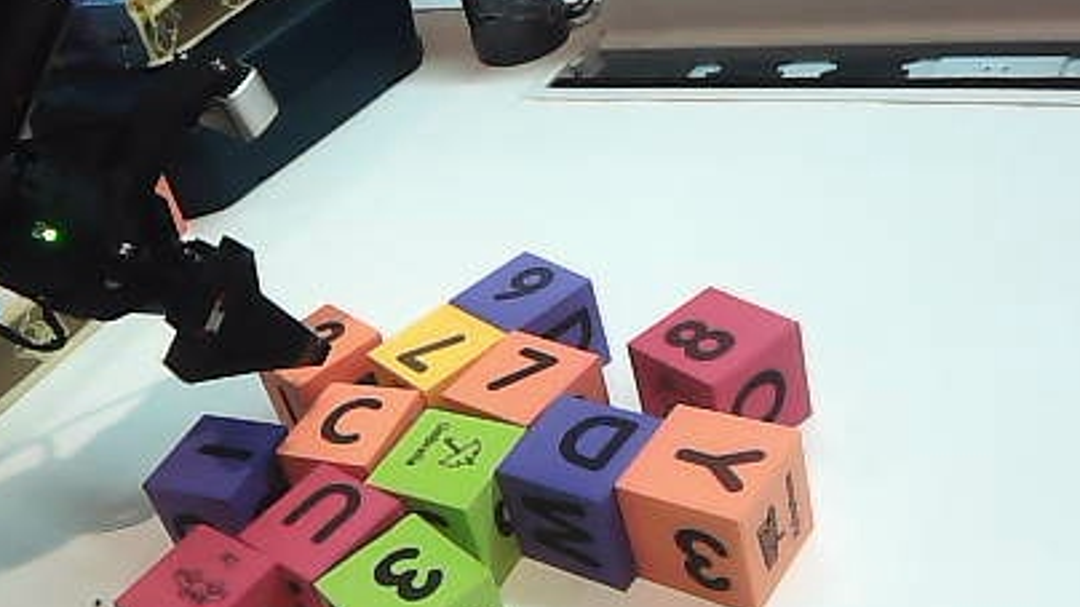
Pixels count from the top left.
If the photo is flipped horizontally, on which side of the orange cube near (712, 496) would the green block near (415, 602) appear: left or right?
right
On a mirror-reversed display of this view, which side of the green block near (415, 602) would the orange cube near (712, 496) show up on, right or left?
left
